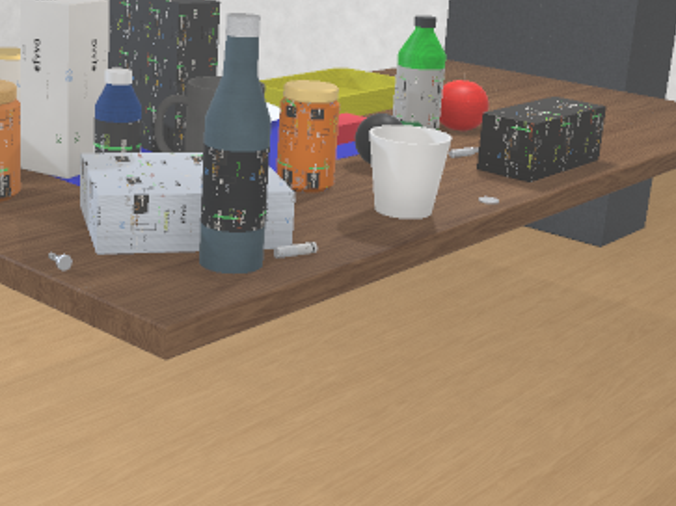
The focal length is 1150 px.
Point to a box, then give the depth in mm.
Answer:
[161, 203], 1066 mm

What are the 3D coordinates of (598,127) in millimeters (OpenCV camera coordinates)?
(345, -168, 1544)

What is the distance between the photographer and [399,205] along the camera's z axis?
1.241 meters

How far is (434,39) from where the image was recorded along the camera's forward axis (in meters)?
1.578

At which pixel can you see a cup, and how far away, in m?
(406, 168), 1.220 m

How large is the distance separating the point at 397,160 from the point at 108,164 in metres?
0.303

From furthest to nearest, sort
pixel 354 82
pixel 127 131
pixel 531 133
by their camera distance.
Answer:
pixel 354 82 > pixel 531 133 > pixel 127 131

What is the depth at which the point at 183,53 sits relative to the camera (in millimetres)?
1373

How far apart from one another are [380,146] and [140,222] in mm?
292

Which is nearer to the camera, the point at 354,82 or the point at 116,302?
the point at 116,302

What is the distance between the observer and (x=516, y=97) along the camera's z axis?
196.5cm

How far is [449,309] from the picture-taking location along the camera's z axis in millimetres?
2734

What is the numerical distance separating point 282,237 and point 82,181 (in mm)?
223

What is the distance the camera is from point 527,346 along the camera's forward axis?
2.559 m

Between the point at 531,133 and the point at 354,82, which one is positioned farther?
the point at 354,82

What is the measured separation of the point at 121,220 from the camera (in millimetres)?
1059

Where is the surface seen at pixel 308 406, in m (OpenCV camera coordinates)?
(-0.058, 0.291, 2.196)

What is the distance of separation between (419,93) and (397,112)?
0.044m

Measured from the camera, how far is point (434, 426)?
85.10 inches
